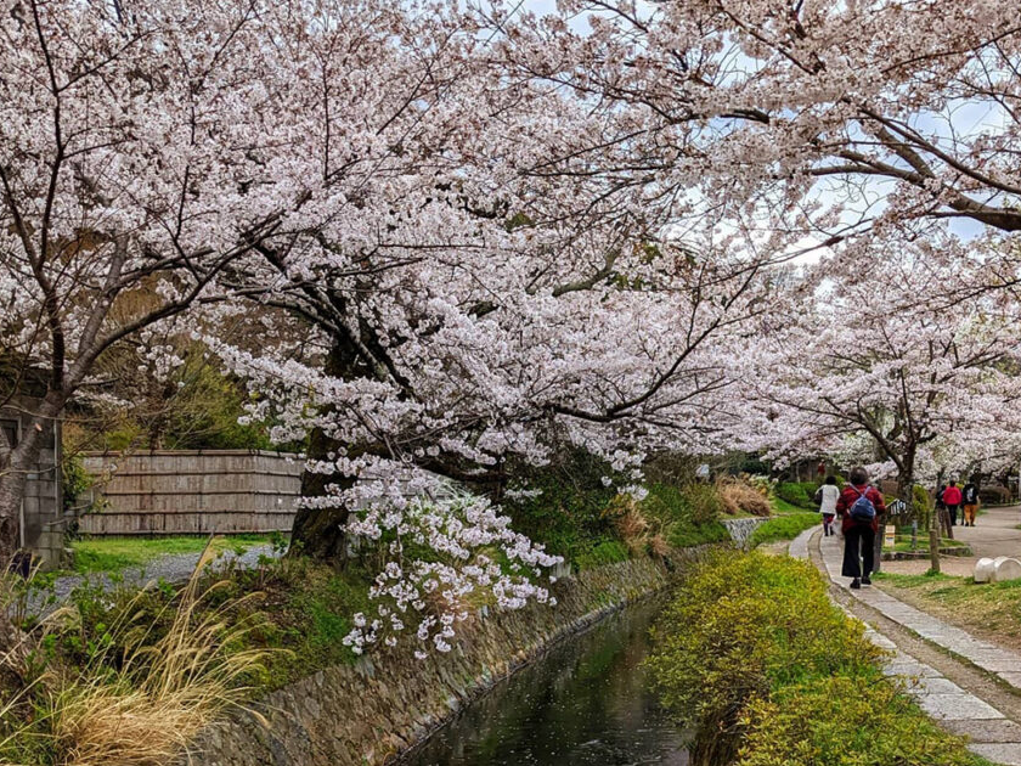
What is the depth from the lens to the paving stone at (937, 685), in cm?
622.3
